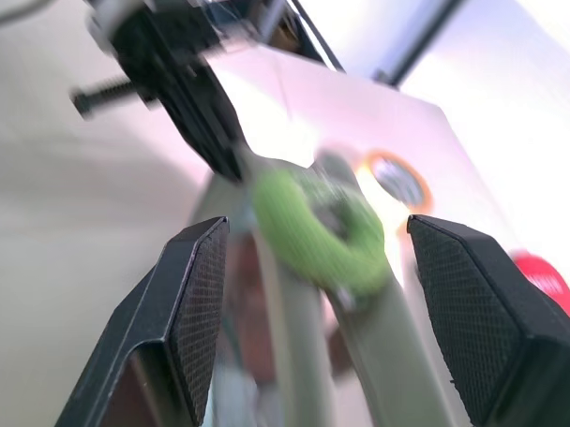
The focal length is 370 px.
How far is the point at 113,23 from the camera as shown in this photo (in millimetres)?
197

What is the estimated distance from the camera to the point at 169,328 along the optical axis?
5.9 centimetres

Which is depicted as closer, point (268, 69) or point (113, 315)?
point (113, 315)

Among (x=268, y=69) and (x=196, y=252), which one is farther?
(x=268, y=69)

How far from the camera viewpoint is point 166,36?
19.7cm

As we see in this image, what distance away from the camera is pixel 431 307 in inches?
3.48

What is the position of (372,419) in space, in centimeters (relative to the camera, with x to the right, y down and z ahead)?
(3.4, 8.1, 14.5)

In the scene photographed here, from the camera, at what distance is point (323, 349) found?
0.465 ft

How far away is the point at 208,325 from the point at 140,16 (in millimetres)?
181

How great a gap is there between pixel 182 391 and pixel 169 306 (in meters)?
0.02

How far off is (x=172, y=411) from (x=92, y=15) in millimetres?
218

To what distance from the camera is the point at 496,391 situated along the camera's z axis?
64 millimetres

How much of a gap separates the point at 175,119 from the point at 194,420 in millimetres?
186

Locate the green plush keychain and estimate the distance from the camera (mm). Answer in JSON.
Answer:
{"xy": [317, 232], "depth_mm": 146}

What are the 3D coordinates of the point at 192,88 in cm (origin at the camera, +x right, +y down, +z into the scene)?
(-5.3, -7.2, 21.1)

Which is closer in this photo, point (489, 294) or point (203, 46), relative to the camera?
point (489, 294)

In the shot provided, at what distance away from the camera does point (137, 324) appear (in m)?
0.06

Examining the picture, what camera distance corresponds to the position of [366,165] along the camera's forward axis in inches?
18.97
